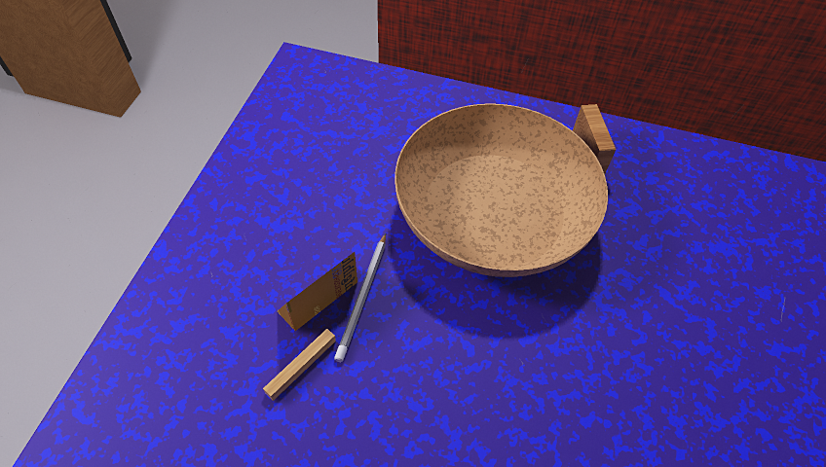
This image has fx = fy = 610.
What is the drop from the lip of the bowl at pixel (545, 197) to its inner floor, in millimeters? 40 mm
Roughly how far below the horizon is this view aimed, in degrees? 56°
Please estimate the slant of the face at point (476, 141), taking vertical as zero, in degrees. 47°
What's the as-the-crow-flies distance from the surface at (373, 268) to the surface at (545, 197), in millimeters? 171 mm
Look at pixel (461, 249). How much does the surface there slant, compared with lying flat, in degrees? 1°
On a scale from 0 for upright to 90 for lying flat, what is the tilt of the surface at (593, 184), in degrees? 23°
